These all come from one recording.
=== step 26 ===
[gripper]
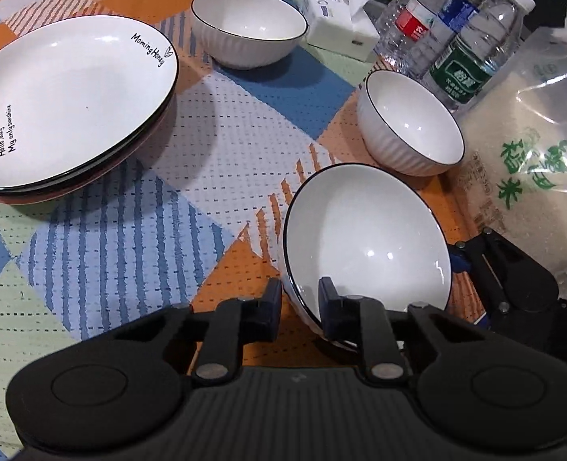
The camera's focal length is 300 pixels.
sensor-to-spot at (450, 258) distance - 0.186 m
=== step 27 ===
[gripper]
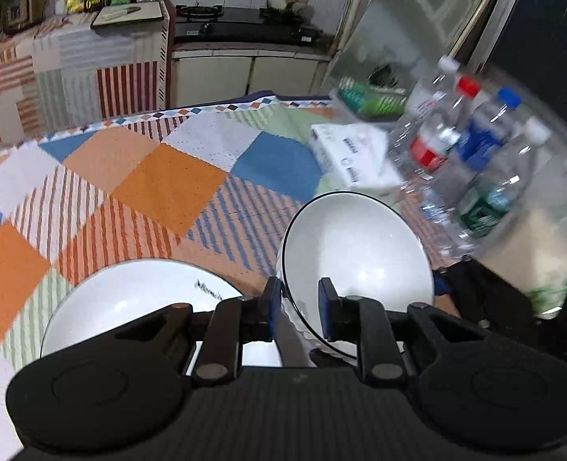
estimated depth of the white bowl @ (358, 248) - 0.212 m
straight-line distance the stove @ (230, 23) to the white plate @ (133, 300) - 1.225 m
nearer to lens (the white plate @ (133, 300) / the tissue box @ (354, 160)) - the white plate
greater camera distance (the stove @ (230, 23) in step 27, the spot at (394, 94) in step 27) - the stove @ (230, 23) in step 27
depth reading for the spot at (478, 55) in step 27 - 0.650 m
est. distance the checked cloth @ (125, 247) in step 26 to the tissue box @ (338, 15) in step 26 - 0.360 m
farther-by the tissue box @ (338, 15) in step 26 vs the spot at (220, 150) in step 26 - 0.075 m
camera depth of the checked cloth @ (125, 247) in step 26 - 0.180 m
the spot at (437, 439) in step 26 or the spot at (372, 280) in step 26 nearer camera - the spot at (437, 439) in step 26
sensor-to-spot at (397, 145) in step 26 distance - 0.225 m
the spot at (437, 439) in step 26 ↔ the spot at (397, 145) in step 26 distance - 0.225 m
